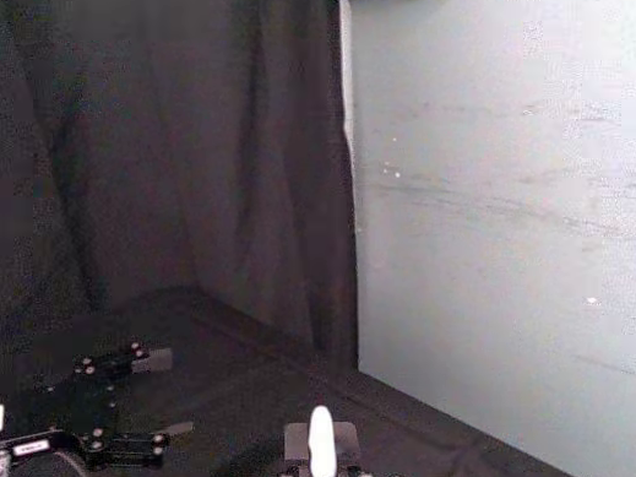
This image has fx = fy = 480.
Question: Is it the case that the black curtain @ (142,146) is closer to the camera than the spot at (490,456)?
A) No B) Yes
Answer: A)

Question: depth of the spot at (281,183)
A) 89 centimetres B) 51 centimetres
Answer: A)

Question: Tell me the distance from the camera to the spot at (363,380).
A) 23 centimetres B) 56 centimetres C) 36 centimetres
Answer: B)

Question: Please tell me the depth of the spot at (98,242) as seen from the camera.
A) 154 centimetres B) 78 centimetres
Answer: B)

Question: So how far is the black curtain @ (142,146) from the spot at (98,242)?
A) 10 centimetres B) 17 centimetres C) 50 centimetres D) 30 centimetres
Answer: B)

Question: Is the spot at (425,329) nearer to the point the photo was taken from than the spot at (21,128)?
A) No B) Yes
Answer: A)

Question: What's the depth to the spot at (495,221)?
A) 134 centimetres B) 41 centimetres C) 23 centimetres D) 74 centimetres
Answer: D)

